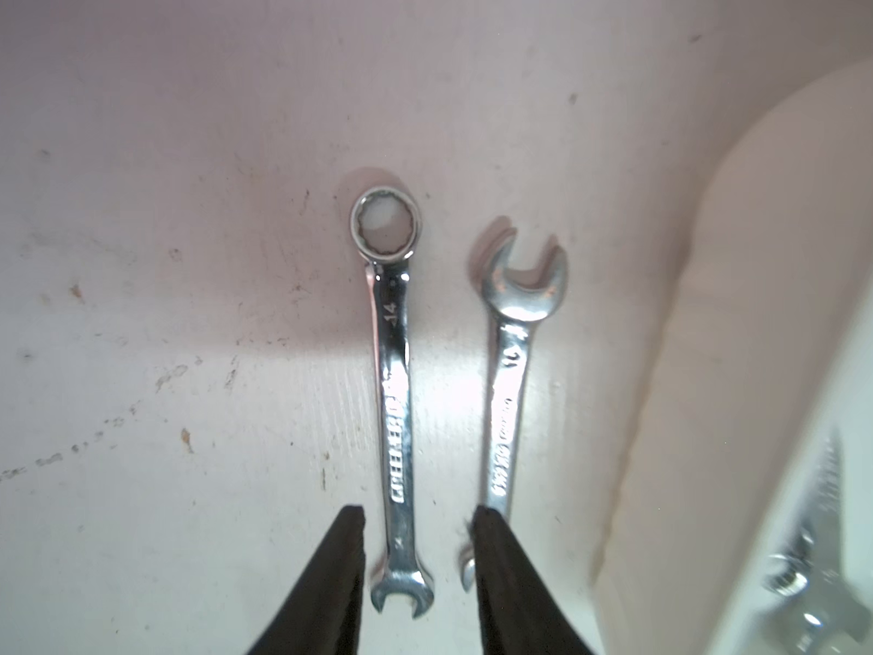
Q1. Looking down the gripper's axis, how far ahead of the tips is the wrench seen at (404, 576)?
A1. Roughly 1.4 inches ahead of the tips.

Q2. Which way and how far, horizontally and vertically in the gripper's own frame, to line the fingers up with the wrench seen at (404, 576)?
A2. Move 0.2 inches to the left and 3.2 inches down.

